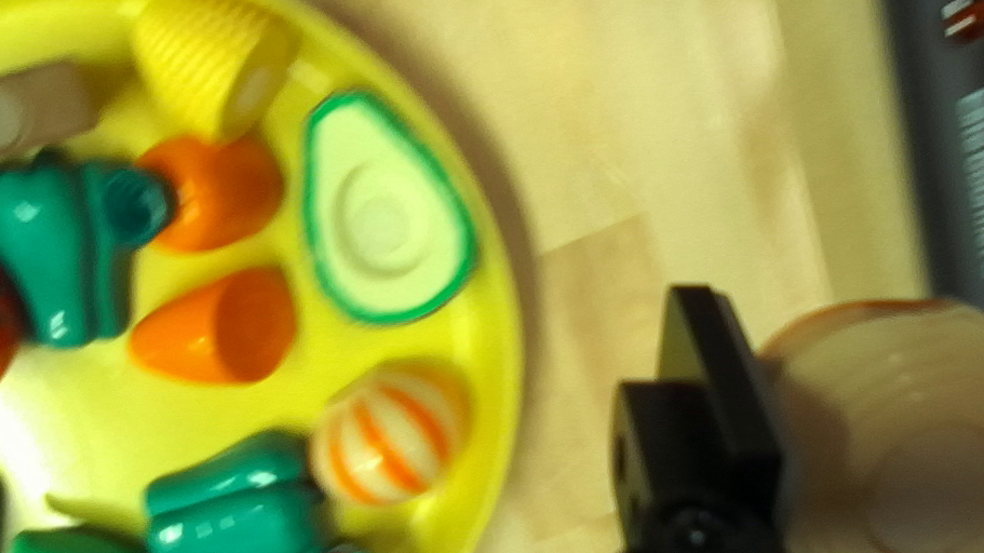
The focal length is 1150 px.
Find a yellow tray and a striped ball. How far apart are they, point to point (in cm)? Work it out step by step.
Yellow tray: pixel (86, 425), depth ≈ 37.1 cm
Striped ball: pixel (389, 436), depth ≈ 35.2 cm
Offset in the image plane ≈ 9.9 cm
Depth offset = 37.1 - 35.2 = 1.9 cm
Total distance = sqrt(offset in the image plane^2 + depth offset^2) = sqrt(9.9^2 + 1.9^2) = 10.1 cm
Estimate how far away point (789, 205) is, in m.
0.369
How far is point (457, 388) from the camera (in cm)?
37.3
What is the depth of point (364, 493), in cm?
35.8
